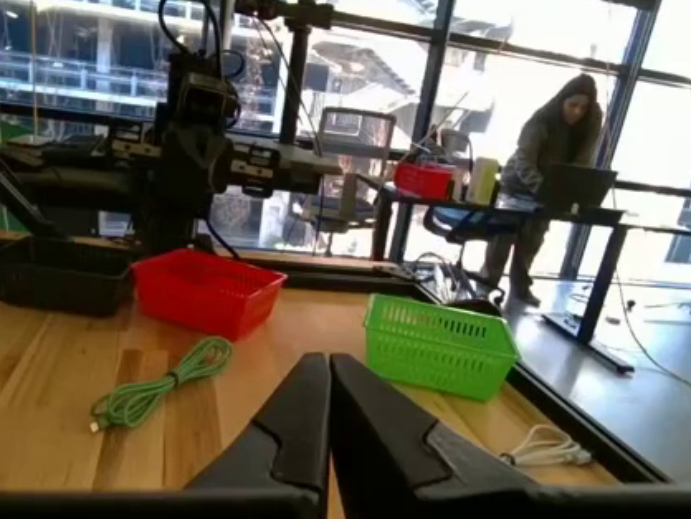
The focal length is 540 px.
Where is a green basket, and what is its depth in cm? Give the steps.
Location: (440, 347)
Endpoints: (365, 331), (512, 364)
Span in pixels = √((512 − 365)² + (364 − 331)²) = 151 px
True span ≈ 14.2 cm
Depth = focal length × true span ÷ span in pixels = 540 × 14.2 ÷ 151 = 50.8 cm
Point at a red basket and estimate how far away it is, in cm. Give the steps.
Location: (204, 291)
Endpoints: (134, 273), (269, 310)
Span in pixels = √((269 − 134)² + (310 − 273)²) = 140 px
True span ≈ 16.0 cm
Depth = focal length × true span ÷ span in pixels = 540 × 16.0 ÷ 140 = 61.7 cm
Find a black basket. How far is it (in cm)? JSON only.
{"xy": [61, 275], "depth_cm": 58.2}
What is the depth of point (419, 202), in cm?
243.7
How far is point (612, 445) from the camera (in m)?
0.46
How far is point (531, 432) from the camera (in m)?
0.48
